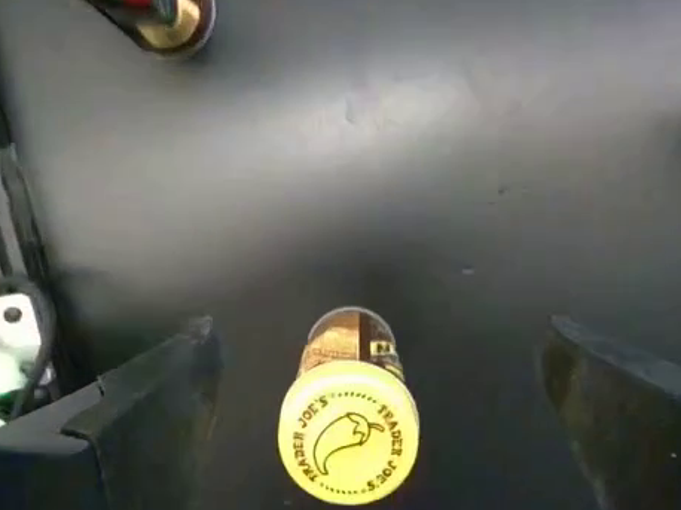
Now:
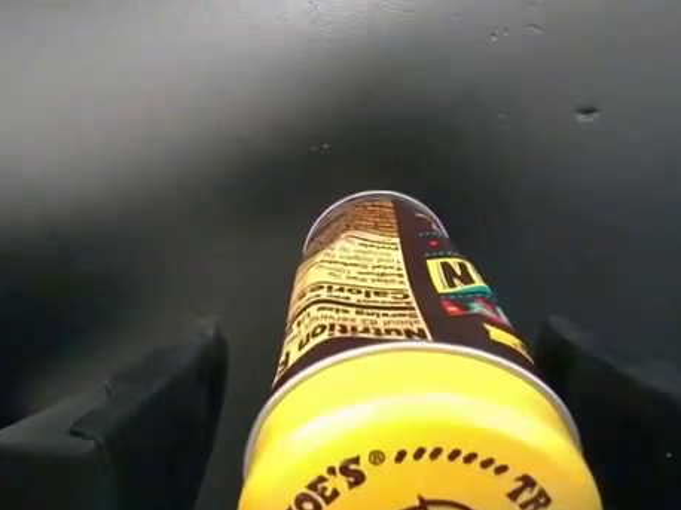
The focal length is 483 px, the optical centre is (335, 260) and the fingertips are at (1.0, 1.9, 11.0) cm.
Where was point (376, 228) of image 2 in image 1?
[348, 327]
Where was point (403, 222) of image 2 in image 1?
[361, 326]
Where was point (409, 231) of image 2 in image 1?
[364, 329]
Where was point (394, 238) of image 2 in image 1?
[356, 332]
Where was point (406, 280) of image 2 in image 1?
[357, 349]
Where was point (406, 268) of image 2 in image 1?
[359, 345]
